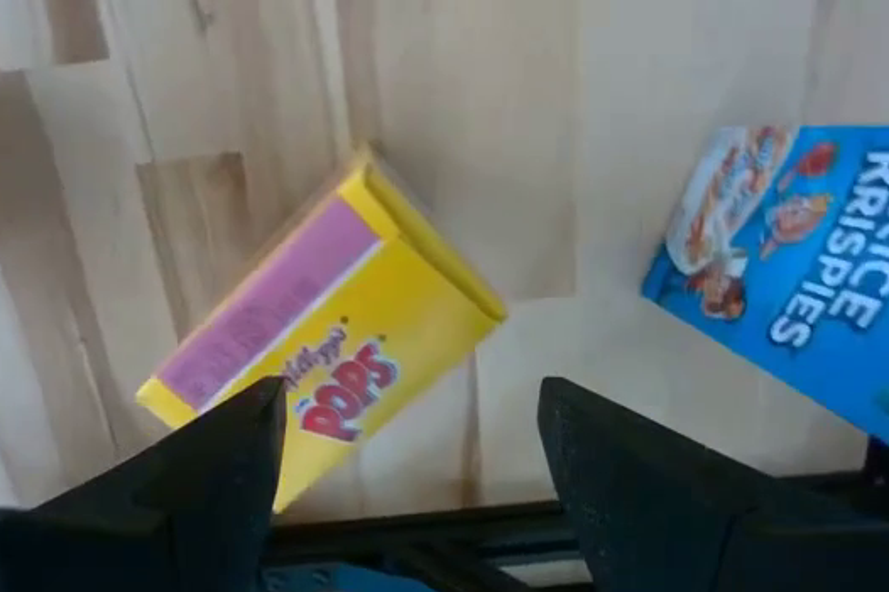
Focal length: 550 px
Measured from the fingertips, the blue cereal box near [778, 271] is 132mm away.
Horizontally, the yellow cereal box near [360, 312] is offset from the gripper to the left.
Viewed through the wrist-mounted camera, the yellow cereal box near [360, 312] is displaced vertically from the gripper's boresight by 17mm up.
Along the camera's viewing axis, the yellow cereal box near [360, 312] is 112mm out.
